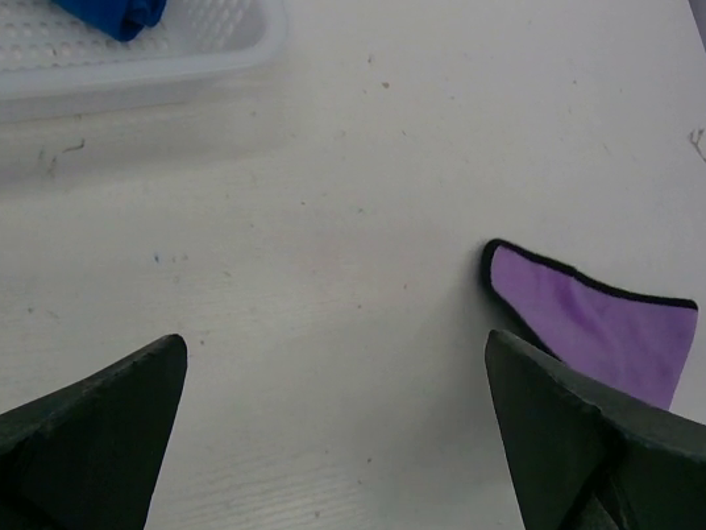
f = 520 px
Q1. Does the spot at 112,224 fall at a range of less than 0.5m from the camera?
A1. yes

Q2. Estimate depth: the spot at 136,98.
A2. 0.340m

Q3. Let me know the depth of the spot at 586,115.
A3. 0.555m

